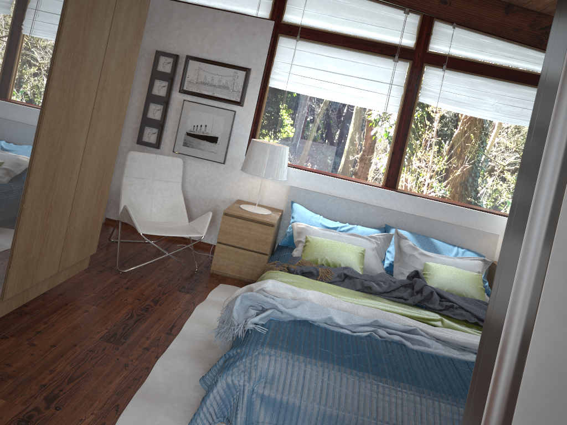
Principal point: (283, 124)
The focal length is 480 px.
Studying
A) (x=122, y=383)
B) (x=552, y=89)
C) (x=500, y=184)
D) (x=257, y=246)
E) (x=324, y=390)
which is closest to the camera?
(x=552, y=89)

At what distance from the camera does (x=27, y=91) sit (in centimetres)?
209

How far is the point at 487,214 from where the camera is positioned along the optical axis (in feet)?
13.9

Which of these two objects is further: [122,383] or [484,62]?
[484,62]

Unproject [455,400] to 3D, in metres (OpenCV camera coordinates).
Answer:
(0.75, 1.20, 2.10)

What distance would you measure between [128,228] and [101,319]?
187cm

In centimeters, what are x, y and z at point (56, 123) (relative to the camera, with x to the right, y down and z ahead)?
(-110, -1, 234)

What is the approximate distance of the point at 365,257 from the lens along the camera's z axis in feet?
12.1

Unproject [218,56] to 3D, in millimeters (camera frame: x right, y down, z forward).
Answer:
(-606, -640, 4497)

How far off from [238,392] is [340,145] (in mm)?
2769

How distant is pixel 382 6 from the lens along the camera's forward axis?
447cm

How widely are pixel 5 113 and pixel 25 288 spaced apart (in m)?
0.95

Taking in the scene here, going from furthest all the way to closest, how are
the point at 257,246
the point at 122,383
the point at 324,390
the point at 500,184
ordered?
the point at 500,184, the point at 257,246, the point at 122,383, the point at 324,390

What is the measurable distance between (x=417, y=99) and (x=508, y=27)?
41.5 inches

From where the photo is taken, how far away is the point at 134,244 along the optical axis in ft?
13.5

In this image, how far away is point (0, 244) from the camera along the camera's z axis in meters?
2.14

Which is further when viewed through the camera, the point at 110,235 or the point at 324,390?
the point at 110,235

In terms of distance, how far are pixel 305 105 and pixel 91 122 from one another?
7.47 feet

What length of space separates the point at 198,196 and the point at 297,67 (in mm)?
1517

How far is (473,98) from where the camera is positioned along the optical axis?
4.37 m

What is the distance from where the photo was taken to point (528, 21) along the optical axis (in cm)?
439

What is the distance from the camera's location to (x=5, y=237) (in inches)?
85.1

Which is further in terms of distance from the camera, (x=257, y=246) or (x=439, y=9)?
(x=439, y=9)
